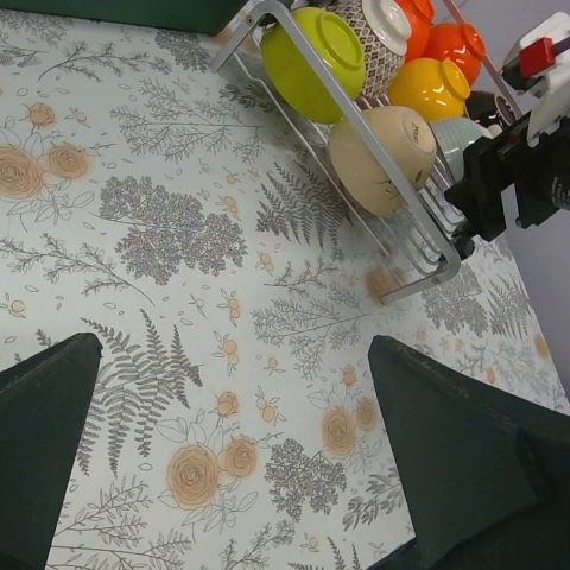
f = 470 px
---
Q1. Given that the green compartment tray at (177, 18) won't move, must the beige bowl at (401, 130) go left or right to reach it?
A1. Left.

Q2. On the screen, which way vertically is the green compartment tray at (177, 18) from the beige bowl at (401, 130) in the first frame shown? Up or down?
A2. Up.

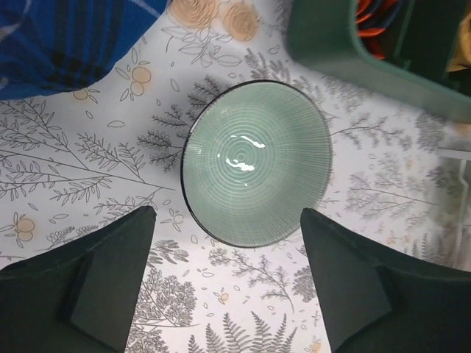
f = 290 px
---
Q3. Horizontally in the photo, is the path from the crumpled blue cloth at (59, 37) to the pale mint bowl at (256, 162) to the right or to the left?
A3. Right.

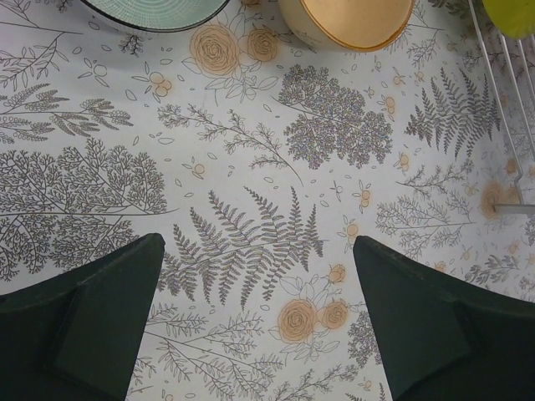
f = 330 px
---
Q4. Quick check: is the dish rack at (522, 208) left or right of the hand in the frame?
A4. Right.

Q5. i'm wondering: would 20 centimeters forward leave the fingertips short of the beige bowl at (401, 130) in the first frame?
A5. Yes.

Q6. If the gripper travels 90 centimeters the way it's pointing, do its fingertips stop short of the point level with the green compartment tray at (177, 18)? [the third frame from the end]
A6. No.

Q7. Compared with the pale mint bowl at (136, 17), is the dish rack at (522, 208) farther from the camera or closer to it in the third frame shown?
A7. Farther.

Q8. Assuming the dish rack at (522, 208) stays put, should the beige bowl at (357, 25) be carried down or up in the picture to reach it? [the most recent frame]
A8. Down.

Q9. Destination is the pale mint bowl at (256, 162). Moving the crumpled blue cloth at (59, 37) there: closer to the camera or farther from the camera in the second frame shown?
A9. Farther.

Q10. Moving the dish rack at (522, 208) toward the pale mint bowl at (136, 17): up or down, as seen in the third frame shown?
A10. Up.

